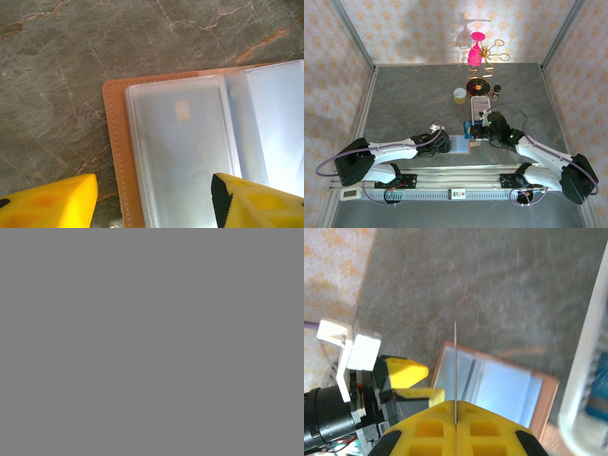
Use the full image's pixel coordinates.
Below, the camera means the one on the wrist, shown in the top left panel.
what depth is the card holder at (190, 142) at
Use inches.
4.1 in or so.
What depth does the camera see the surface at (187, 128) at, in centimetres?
That's 10.4 cm.
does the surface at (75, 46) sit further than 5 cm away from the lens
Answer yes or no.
yes
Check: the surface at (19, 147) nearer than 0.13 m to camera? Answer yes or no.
yes
